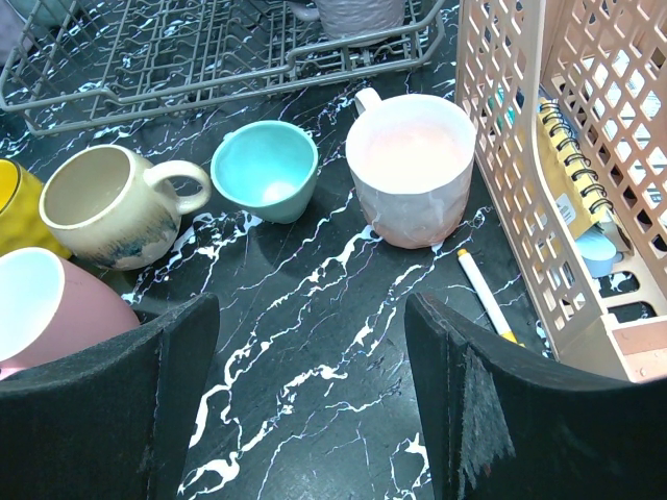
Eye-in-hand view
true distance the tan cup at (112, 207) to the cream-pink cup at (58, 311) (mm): 88
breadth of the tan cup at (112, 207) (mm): 109
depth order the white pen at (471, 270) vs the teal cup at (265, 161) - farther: teal cup
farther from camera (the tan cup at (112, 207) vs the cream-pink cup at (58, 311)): tan cup
